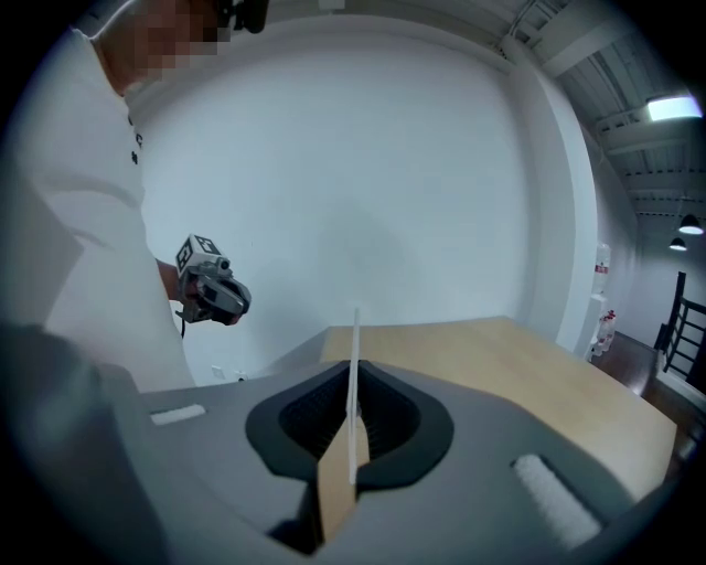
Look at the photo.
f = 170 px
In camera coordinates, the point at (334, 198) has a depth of 65.1cm.
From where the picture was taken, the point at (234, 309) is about 26.6cm away.
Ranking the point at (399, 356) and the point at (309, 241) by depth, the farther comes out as the point at (309, 241).
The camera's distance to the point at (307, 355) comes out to 77.9cm.
